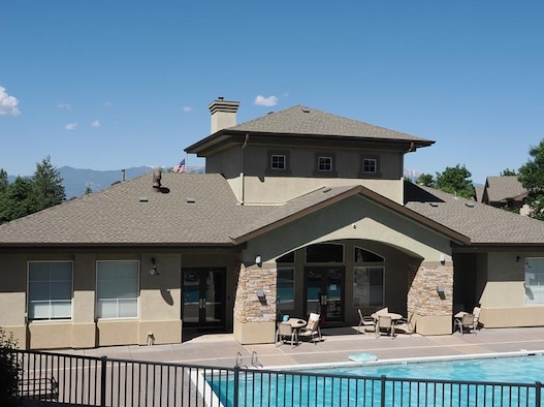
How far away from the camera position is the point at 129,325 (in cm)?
2054

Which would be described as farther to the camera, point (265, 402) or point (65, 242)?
point (65, 242)

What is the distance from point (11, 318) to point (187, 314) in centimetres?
613

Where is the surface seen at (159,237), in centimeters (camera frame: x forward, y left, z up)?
(2068, 380, -113)

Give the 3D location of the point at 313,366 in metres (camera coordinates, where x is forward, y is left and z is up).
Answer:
(17.77, -1.21, -4.75)

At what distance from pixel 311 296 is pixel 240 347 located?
491 centimetres

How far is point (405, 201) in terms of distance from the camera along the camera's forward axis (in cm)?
2637

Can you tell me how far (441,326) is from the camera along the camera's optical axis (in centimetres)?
2288

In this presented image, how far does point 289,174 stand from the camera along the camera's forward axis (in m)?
24.0

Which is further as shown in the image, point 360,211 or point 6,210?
point 6,210

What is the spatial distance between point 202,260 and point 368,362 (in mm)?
7538

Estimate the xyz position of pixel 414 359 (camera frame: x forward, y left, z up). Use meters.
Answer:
(18.72, -4.41, -4.84)

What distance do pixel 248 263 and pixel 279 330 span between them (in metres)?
2.50

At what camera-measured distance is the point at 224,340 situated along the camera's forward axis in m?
21.3

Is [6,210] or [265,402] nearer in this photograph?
[265,402]

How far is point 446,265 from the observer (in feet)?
74.9

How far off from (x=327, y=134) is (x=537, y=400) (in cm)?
1454

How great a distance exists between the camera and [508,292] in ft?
80.7

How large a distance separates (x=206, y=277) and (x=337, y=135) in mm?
7412

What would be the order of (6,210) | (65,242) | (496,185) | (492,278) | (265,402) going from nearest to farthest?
1. (265,402)
2. (65,242)
3. (492,278)
4. (6,210)
5. (496,185)

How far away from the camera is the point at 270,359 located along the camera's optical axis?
18.5 metres

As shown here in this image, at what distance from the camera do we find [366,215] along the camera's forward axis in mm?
21957

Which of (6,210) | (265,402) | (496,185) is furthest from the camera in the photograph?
(496,185)
